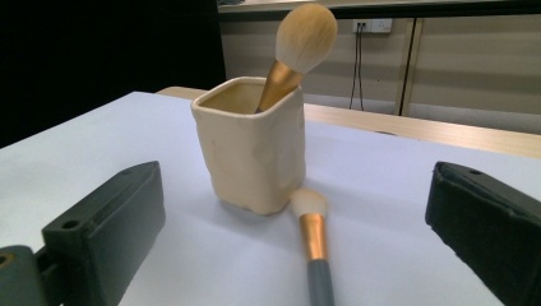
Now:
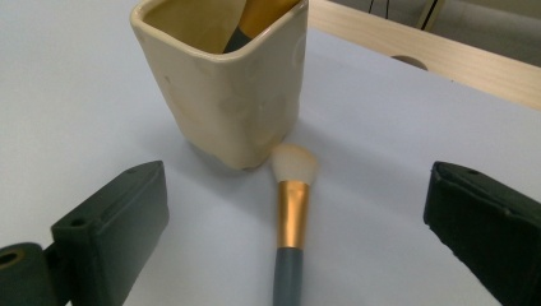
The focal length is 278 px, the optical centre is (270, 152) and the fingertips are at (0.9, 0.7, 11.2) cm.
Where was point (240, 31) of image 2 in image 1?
[260, 109]
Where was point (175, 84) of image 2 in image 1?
[219, 144]
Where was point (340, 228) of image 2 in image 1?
[356, 248]
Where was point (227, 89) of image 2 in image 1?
[258, 137]
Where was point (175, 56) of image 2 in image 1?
[223, 121]
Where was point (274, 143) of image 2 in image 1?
[291, 190]
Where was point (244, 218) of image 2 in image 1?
[274, 250]
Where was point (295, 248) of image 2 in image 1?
[322, 260]
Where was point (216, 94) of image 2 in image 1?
[250, 143]
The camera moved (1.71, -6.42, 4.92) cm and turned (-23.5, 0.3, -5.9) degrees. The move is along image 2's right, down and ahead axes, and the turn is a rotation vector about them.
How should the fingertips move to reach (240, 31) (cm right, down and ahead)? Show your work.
Match in image 1: (260, 109)
Lens distortion: small
With the camera's turn undone = (260, 109) rotated by (23.5, -0.3, 5.9) degrees = (269, -25)
Shift in y = -25 - 31 = -56 px
Pixels from centre = -25 - 152 = -177 px
Depth = (focal length * move down - pixels from centre * move ahead) / shift = (278 * (-6.42) - (-177) * 4.92) / (-56) = (-1784.76 - (-870.84)) / (-56) = -913.92 / (-56) = 16.3 cm
Right of the camera = (x - centre x) * depth / focal length = (240 - 270) * 16.3 / 278 = -1.8 cm
Down from the camera = (y - centre y) * depth / focal length = (31 - 152) * 16.3 / 278 = -7.1 cm
Offset = (right, down, depth) - fingertips = (-1.8, -7.1, 16.3) - (0.9, 0.7, 11.2) = (-2.7, -7.8, 5.1) cm
Between the fingers? no
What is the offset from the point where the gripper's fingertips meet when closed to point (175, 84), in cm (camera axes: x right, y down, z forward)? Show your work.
Match in image 1: (219, 144)
Lens distortion: small
With the camera's turn undone = (219, 144) rotated by (23.5, -0.3, 5.9) degrees = (219, 15)
Shift in y = 15 - 84 = -69 px
Pixels from centre = 15 - 152 = -137 px
Depth = (focal length * move down - pixels from centre * move ahead) / shift = (278 * (-6.42) - (-137) * 4.92) / (-69) = (-1784.76 - (-674.04)) / (-69) = -1110.72 / (-69) = 16.1 cm
Right of the camera = (x - centre x) * depth / focal length = (175 - 270) * 16.1 / 278 = -5.5 cm
Down from the camera = (y - centre y) * depth / focal length = (84 - 152) * 16.1 / 278 = -3.9 cm
Offset = (right, down, depth) - fingertips = (-5.5, -3.9, 16.1) - (0.9, 0.7, 11.2) = (-6.4, -4.6, 4.9) cm
Between the fingers? no
